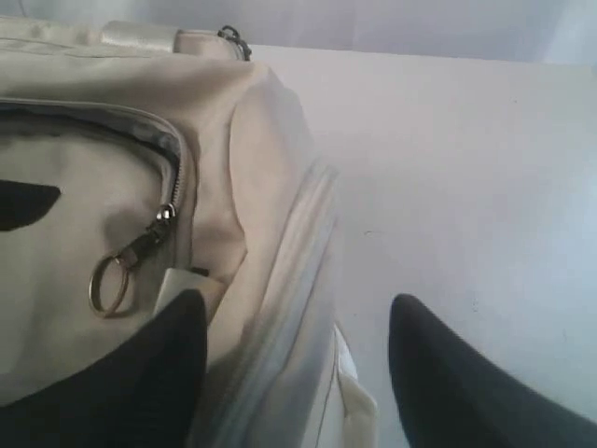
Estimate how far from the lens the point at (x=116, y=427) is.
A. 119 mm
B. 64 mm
B. 64 mm
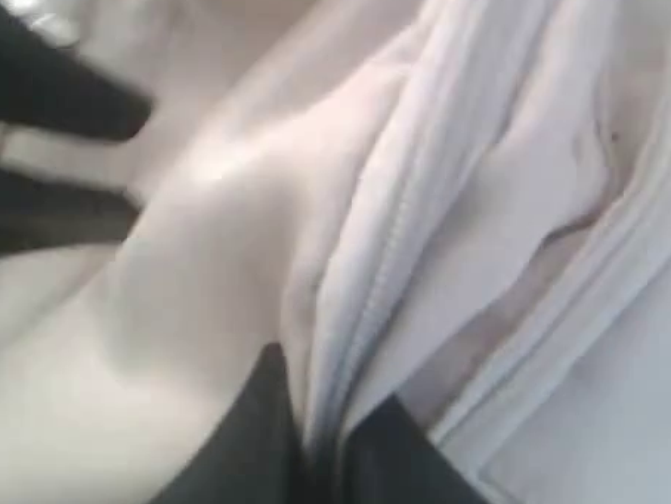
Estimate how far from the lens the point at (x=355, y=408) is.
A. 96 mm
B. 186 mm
A. 96 mm
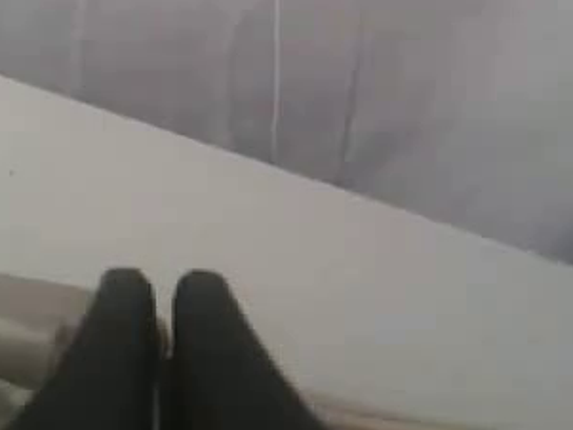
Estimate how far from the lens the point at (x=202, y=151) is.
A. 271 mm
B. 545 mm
B. 545 mm
